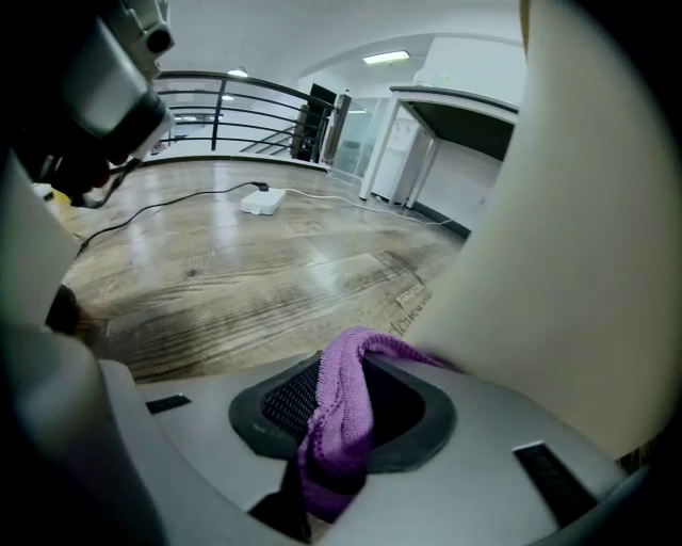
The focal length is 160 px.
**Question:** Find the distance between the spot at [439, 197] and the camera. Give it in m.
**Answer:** 1.270 m

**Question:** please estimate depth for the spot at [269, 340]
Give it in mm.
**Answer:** 156 mm

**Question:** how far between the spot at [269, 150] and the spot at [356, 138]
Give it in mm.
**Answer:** 1713 mm

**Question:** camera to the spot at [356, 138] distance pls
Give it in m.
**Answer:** 2.028 m

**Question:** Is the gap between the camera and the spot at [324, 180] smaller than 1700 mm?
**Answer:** Yes

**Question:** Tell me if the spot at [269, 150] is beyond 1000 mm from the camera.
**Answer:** Yes

